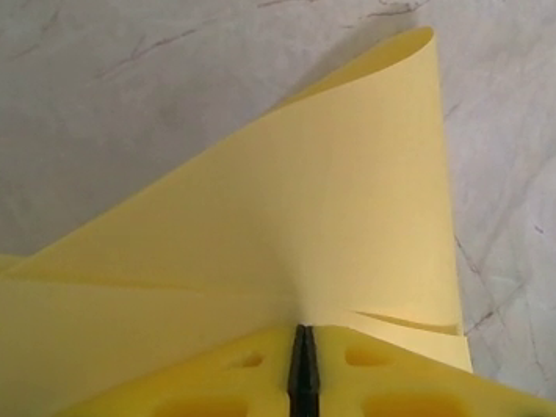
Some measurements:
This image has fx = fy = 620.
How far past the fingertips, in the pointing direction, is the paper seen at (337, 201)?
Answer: Roughly 7 mm
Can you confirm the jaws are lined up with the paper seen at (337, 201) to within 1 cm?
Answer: No
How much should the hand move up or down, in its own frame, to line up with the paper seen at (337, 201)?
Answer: Up by 23 mm
